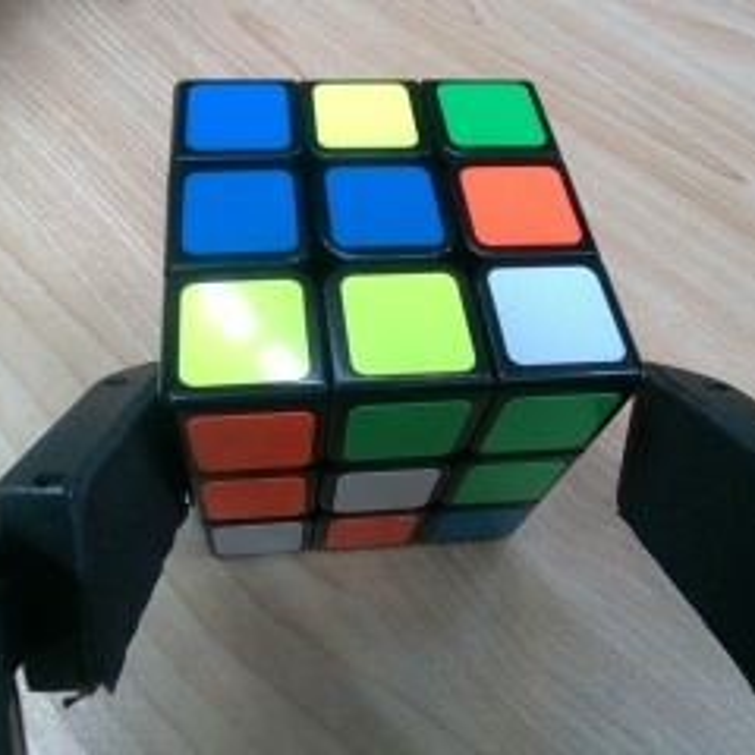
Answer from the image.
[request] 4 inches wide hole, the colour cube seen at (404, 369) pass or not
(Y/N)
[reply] Y
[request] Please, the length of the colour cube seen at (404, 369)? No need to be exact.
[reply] 3 inches
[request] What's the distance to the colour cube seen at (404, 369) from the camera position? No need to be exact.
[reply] 3 inches
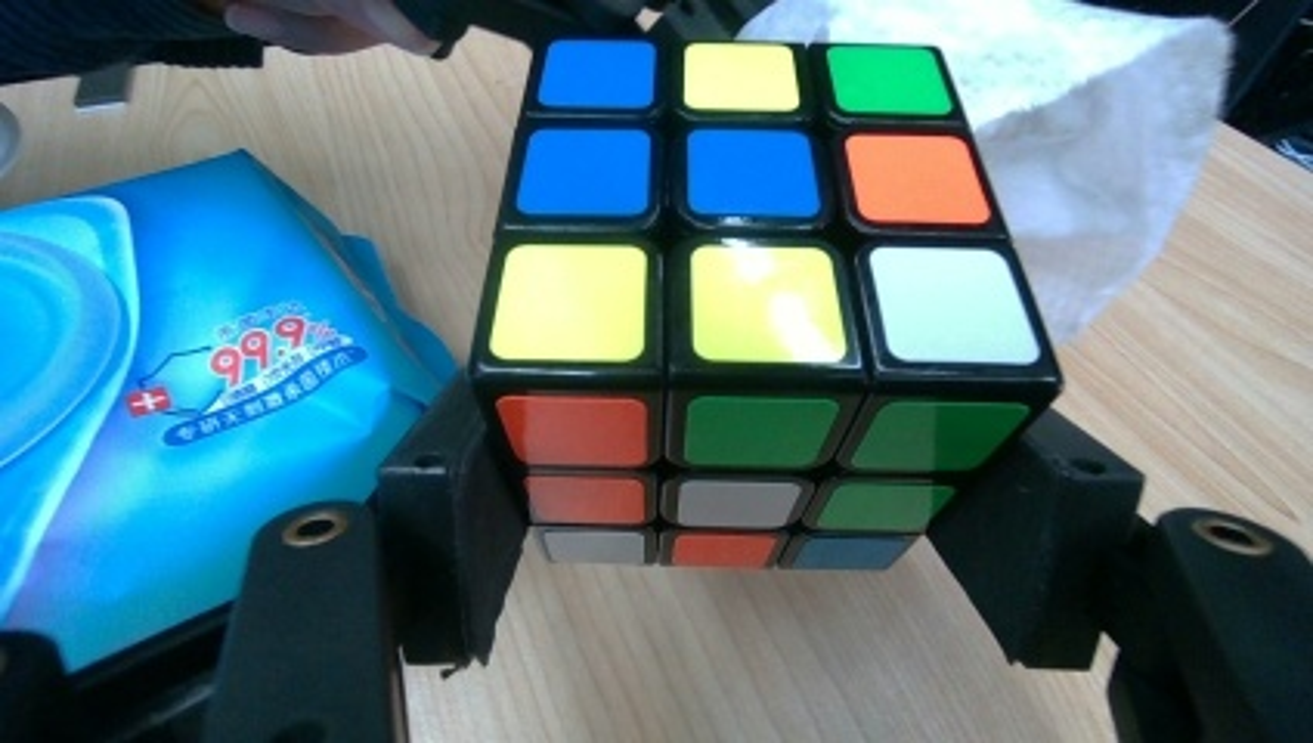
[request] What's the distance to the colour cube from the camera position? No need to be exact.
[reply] 2 inches
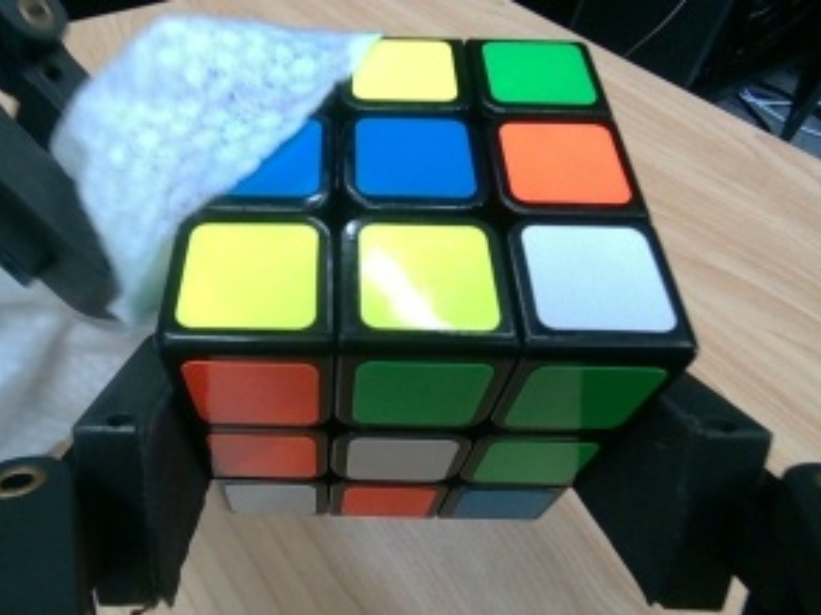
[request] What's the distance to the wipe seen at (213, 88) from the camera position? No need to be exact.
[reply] 3 inches
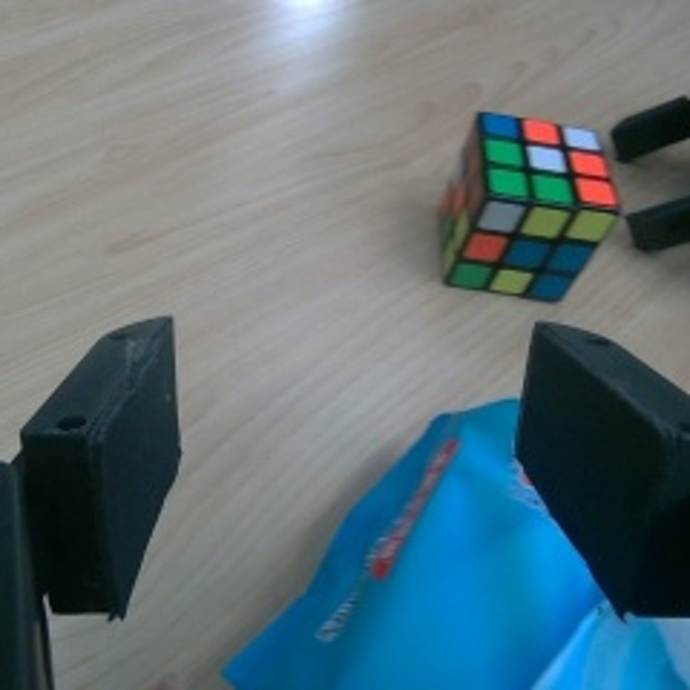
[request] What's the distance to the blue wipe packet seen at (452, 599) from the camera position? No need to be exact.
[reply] 6 inches
